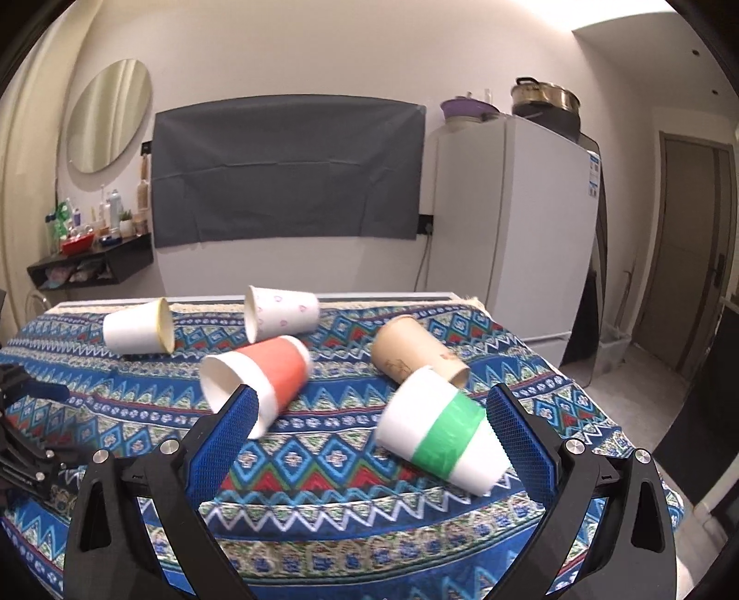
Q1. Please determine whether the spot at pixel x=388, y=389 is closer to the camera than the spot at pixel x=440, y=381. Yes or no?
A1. No.

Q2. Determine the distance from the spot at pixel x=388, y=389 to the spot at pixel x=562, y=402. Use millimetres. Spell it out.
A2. Two hundred six millimetres.

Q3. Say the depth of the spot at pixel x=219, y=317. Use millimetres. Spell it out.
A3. Three hundred ninety-nine millimetres.

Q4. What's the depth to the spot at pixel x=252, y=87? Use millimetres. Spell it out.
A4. Seven hundred ninety-five millimetres.

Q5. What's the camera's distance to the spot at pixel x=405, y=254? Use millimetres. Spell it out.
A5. One thousand one hundred ninety-three millimetres.

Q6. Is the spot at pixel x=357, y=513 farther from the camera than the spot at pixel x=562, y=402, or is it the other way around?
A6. The spot at pixel x=562, y=402.

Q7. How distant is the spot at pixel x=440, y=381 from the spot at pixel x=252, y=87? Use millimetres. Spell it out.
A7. One thousand two hundred three millimetres.

